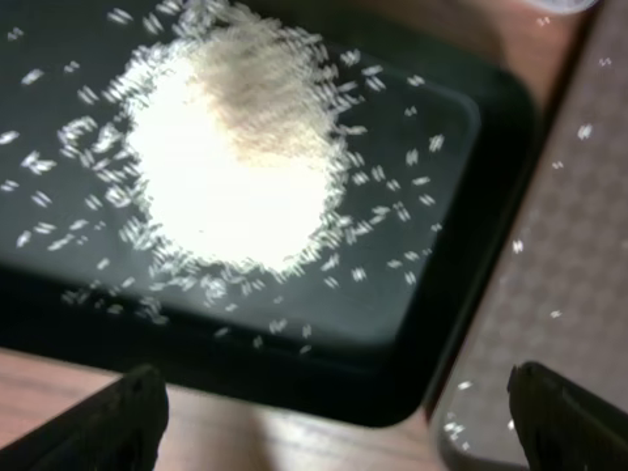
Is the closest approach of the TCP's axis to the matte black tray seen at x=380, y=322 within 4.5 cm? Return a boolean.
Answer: False
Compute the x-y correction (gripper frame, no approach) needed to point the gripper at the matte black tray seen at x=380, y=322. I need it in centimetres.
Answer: right 2.6; down 8.2
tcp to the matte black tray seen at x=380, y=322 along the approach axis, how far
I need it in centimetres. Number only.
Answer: 13.0
